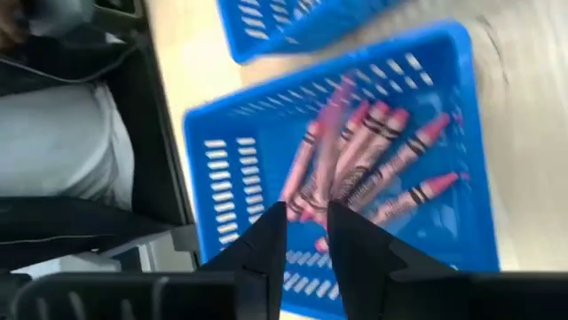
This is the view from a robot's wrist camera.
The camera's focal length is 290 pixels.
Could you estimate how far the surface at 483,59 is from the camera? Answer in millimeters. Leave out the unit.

130

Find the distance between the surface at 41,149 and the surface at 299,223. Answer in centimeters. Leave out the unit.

26.5

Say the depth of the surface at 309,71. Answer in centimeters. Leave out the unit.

12.5

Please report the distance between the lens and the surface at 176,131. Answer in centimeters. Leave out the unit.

28.0

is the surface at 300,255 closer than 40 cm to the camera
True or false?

True

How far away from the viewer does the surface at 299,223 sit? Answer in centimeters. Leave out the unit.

19.5

